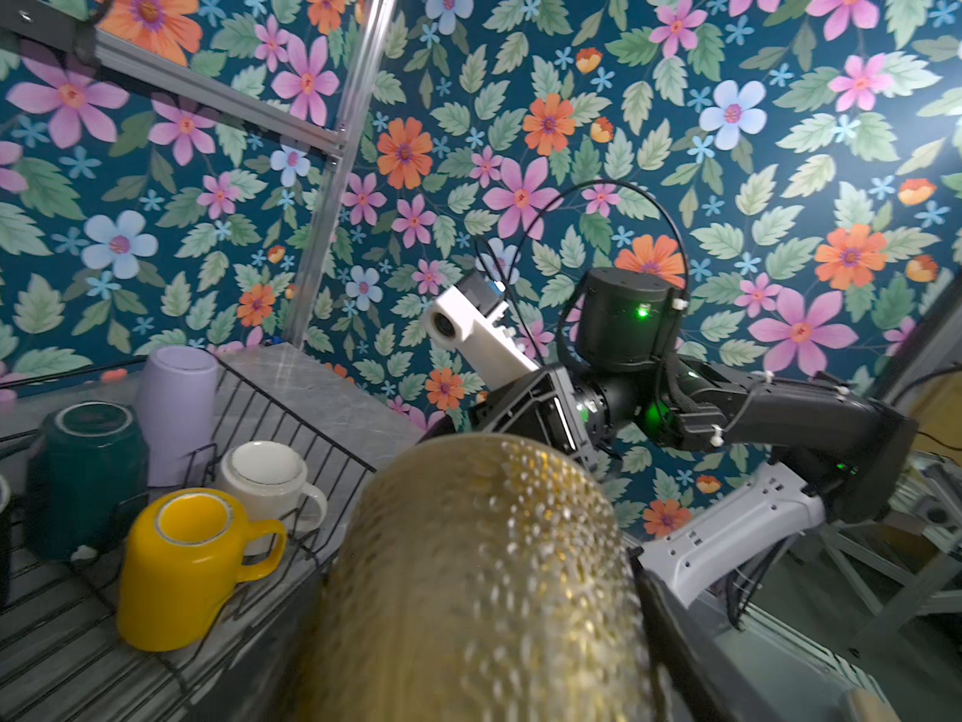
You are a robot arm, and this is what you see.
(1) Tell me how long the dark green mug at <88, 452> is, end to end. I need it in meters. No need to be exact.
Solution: 0.13
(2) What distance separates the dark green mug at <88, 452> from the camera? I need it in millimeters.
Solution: 324
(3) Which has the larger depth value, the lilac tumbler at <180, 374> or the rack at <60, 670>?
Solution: lilac tumbler
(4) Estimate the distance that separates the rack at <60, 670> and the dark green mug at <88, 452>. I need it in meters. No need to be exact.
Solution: 0.16
